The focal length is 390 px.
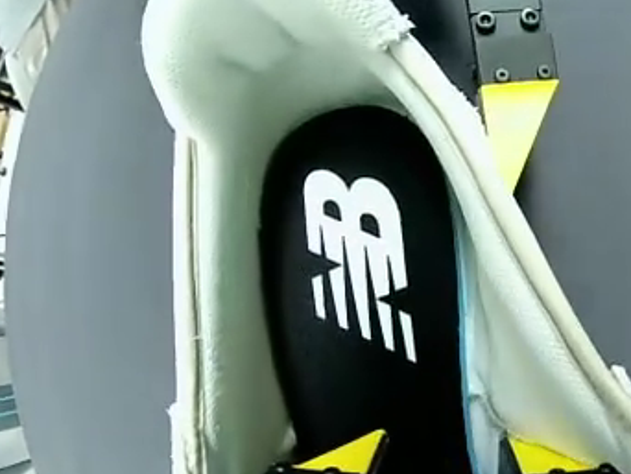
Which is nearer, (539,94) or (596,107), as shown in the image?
(539,94)

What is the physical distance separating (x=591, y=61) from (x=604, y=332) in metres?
0.119

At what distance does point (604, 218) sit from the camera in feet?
0.383

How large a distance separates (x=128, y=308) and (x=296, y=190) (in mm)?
148

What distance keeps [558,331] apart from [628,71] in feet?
0.446

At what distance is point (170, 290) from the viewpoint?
0.199 meters

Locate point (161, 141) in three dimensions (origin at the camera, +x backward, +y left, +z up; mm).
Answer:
(-221, 98, 59)

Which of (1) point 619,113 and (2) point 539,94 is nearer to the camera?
(2) point 539,94

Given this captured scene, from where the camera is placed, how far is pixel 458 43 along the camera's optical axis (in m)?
0.153

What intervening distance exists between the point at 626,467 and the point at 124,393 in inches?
10.00

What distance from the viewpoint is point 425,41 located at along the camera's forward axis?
0.524ft

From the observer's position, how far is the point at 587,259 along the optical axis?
117 millimetres

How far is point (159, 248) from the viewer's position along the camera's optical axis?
20.7cm

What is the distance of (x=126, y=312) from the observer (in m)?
0.215

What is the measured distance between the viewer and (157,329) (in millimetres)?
201

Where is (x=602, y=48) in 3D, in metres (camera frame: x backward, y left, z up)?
(-0.125, -0.117, 0.093)

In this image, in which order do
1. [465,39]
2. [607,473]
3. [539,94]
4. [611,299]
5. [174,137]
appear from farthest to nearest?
1. [174,137]
2. [465,39]
3. [611,299]
4. [539,94]
5. [607,473]
